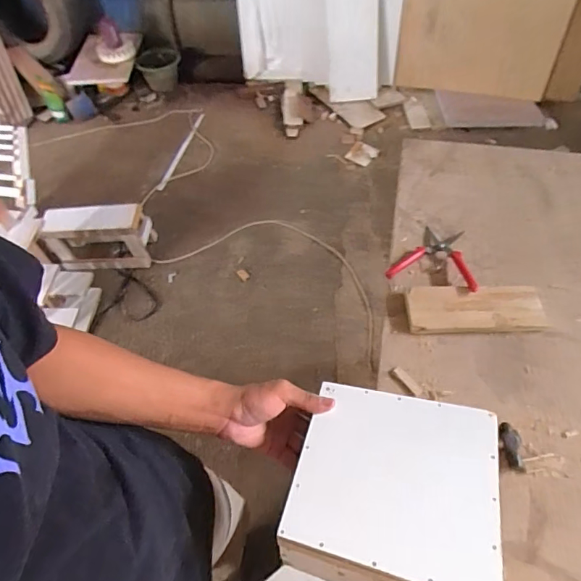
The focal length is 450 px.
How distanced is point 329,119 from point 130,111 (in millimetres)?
1146

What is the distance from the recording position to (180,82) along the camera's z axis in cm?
251.5

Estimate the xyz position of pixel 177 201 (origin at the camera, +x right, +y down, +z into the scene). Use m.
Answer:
(-0.539, -0.428, 2.126)

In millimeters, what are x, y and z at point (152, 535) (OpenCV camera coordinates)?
(-129, 227, 434)

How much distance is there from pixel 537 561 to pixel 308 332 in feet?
3.586

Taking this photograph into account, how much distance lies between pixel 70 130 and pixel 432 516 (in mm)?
2727

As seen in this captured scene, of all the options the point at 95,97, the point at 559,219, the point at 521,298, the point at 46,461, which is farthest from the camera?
the point at 95,97

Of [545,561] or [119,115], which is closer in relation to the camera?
[545,561]

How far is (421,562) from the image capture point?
0.412 metres

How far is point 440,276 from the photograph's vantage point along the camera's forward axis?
0.846 meters

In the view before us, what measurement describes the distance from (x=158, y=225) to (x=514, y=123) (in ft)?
5.662

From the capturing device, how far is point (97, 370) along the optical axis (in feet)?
1.577

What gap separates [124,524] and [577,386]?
2.186 feet

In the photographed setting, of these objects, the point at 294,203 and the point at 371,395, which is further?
the point at 294,203

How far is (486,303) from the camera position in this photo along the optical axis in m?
0.786

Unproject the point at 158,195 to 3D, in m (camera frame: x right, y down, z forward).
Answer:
(-0.632, -0.457, 2.134)

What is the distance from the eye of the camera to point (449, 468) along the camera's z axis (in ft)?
1.581

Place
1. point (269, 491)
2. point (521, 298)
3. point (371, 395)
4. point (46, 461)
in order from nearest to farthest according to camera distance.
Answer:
point (46, 461) < point (371, 395) < point (521, 298) < point (269, 491)

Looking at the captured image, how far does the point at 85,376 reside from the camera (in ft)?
1.557

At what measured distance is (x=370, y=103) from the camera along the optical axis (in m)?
2.221

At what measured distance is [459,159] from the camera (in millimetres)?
1014

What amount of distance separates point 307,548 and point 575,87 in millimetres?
2338
